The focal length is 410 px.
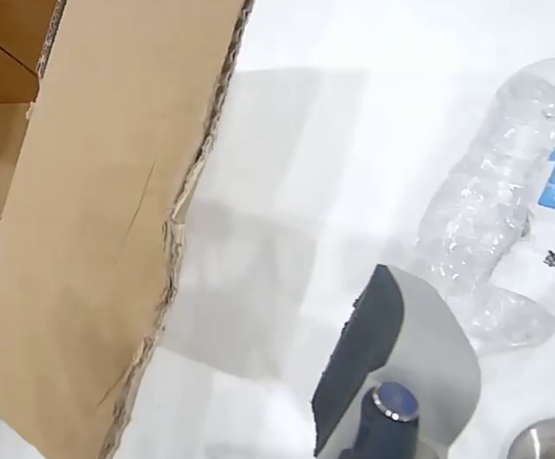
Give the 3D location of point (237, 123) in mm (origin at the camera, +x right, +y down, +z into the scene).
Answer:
(-32, -83, 340)

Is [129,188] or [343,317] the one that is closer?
[129,188]

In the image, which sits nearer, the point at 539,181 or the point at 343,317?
the point at 539,181

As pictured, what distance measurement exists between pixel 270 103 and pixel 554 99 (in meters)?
0.18

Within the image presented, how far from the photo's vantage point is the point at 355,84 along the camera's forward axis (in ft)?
1.04

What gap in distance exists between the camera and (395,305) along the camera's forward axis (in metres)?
0.10

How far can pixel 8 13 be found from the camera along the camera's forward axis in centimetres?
25.2

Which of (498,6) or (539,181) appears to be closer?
(539,181)

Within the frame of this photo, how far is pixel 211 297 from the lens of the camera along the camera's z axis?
0.31 meters

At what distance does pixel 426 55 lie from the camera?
0.31 meters

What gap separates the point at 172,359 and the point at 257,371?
0.07 metres

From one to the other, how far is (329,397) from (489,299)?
0.16 metres

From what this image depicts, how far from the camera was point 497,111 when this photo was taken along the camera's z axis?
240mm

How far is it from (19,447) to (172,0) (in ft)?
1.29

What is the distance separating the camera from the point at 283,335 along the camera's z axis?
0.964 ft

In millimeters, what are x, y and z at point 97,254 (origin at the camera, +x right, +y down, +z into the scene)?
(-70, 11, 153)

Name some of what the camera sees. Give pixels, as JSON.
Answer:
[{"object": "crushed clear plastic bottle", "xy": [530, 200]}]

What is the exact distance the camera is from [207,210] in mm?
330
